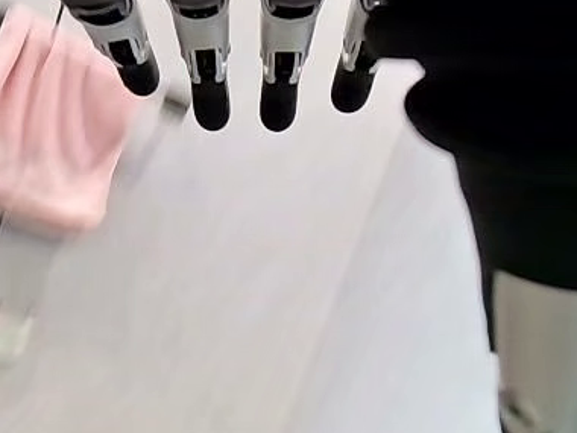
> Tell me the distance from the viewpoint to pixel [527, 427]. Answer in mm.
88 mm.
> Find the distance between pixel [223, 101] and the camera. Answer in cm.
18.6 cm.
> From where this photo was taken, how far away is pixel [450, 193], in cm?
103.9 cm.
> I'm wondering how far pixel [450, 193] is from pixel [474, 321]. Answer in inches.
11.2 in.
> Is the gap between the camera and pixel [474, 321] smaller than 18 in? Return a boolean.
False
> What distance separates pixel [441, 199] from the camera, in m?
1.048 m.
